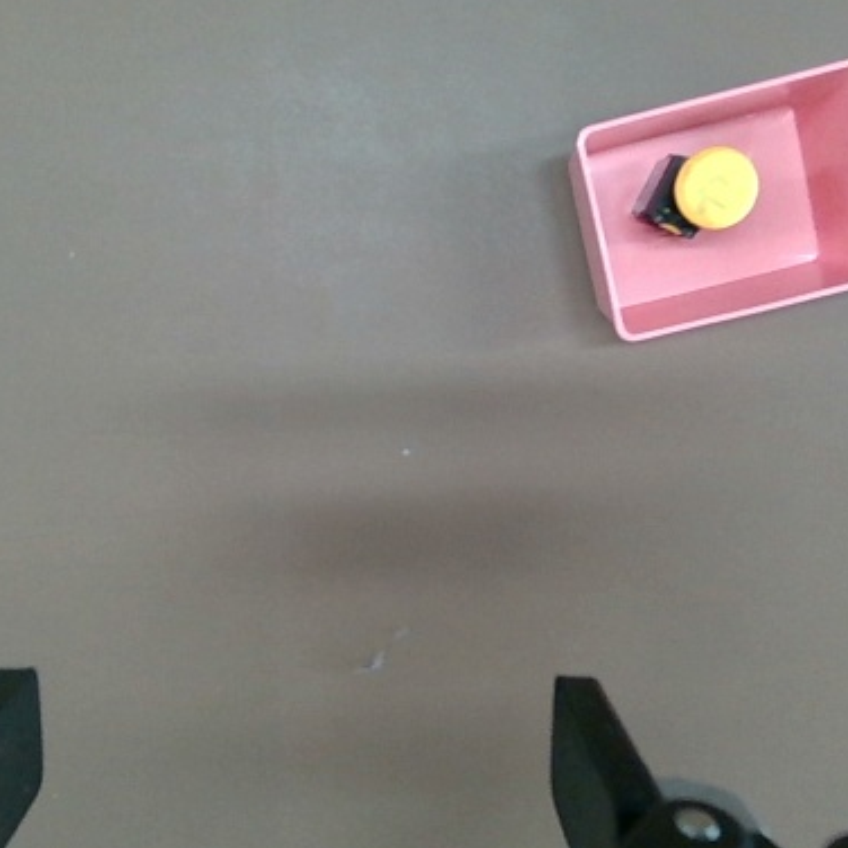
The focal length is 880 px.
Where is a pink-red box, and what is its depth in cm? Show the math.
Location: (819, 235)
Endpoints: (712, 96), (766, 310)
Apparent span = sqrt((766 - 712)^2 + (310 - 96)^2) = 221 px
True span ≈ 11.3 cm
Distance = focal length * true span / apparent span = 880 * 11.3 / 221 = 45.0 cm
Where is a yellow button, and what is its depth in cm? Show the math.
Location: (713, 190)
Endpoints: (675, 188), (756, 188)
Apparent span = 756 - 675 = 81 px
True span ≈ 3.8 cm
Distance = focal length * true span / apparent span = 880 * 3.8 / 81 = 41.3 cm
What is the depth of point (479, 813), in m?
0.556
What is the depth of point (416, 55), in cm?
49.0
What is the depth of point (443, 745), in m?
0.550
